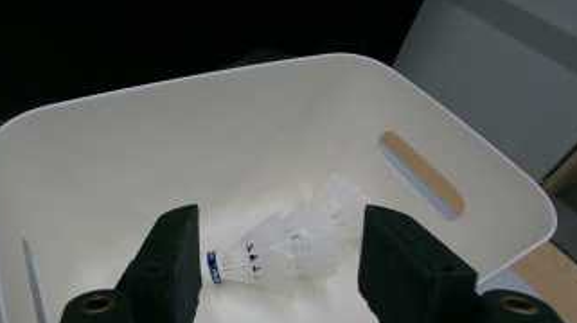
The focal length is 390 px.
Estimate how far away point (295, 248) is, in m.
0.286
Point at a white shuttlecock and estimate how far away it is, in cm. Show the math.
Position in the image: (342, 200)
Opposite edges: (330, 216), (363, 191)
Apparent size = √((363 - 330)² + (216 - 191)²) = 41 px
Actual size ≈ 3.4 cm
Depth = focal length × actual size / apparent size = 390 × 3.4 / 41 = 32.3 cm
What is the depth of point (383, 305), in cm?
8.9
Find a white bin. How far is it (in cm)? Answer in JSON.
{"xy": [225, 140], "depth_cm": 28.7}
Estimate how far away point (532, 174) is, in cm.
126.4
